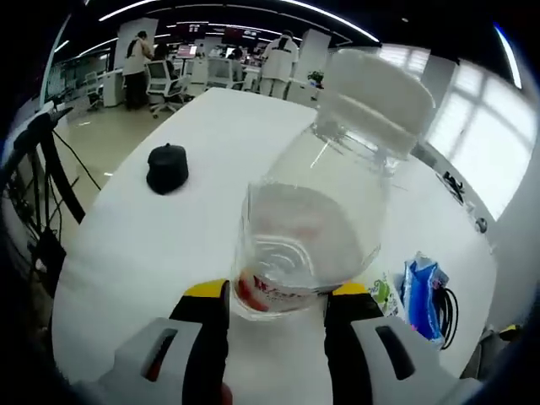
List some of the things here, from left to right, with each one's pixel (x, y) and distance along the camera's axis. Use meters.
1. white office chair: [159, 82]; 1.556 m
2. black cap: [168, 171]; 0.196 m
3. white office chair: [223, 72]; 1.896 m
4. green potted plant: [317, 77]; 2.833 m

